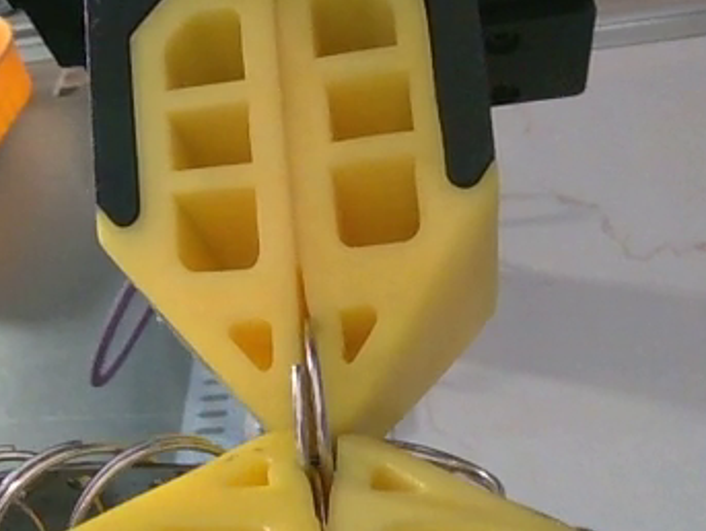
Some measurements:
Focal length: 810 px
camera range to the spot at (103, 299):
567 millimetres.
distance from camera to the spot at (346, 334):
97 millimetres.
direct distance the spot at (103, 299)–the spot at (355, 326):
502 millimetres.
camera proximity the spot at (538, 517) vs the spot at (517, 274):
The spot at (538, 517).
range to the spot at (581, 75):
153 millimetres.
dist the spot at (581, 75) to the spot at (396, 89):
67 millimetres.
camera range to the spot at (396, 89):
100 millimetres.
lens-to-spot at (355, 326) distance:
97 millimetres.
